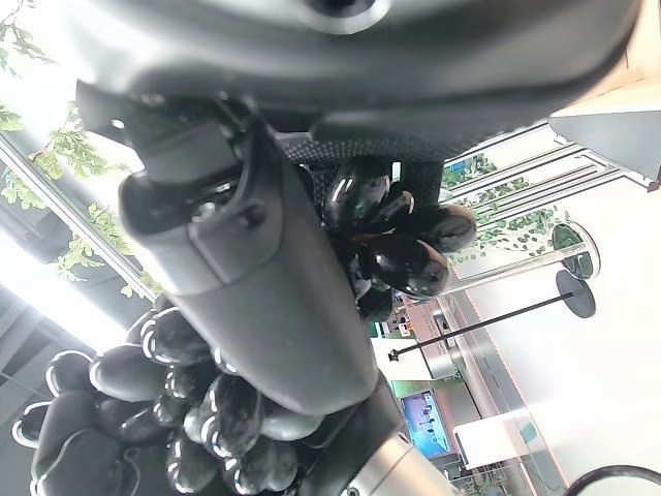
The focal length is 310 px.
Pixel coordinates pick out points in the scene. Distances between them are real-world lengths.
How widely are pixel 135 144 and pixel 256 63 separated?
0.04m

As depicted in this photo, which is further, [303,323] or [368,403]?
[368,403]

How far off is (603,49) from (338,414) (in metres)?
0.16

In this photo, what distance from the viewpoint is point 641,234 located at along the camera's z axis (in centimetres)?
109.4

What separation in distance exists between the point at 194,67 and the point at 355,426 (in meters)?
0.16

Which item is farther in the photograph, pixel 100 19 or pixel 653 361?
pixel 653 361

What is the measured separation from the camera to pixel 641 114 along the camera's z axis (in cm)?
46.6

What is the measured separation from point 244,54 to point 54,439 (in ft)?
0.55

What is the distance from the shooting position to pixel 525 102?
6.6 centimetres

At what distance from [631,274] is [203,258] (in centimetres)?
167.3

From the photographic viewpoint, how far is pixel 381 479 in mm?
150

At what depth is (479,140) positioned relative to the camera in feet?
0.28

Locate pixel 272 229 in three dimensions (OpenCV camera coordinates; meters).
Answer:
(-0.014, -0.007, 0.079)

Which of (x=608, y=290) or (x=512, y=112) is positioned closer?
(x=512, y=112)

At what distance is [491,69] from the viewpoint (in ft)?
0.20

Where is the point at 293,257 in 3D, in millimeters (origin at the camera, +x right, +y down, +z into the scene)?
(-9, 0, 84)

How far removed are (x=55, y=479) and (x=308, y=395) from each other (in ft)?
0.38

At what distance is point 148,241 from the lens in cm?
7.6

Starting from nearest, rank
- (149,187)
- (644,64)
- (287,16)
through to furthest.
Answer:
(287,16), (149,187), (644,64)

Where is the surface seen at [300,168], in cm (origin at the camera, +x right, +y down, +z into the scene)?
(-1.0, -3.2, 11.0)

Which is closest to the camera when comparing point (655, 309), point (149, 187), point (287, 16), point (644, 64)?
point (287, 16)

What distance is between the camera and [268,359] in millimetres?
93

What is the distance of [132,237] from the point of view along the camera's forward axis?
0.08m
